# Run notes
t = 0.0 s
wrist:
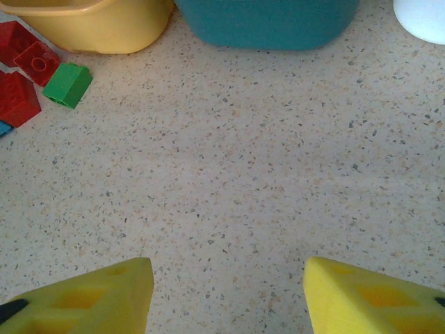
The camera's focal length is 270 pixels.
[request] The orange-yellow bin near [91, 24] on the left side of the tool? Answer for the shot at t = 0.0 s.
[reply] yes
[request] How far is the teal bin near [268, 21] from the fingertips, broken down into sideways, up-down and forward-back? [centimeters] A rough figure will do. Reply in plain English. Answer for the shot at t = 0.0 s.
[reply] Move the gripper 3cm to the right, 8cm up and 15cm forward.
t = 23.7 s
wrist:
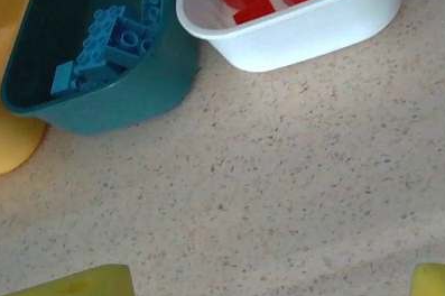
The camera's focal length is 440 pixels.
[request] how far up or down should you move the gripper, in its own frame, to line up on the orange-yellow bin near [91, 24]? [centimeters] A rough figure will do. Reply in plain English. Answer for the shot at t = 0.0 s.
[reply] Move 8cm up.
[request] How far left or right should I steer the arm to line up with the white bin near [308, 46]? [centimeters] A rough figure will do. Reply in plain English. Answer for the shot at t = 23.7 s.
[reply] Approximately 3cm to the right.
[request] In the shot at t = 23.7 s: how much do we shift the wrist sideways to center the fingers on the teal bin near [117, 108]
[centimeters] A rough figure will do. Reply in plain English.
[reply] That's 11cm to the left.
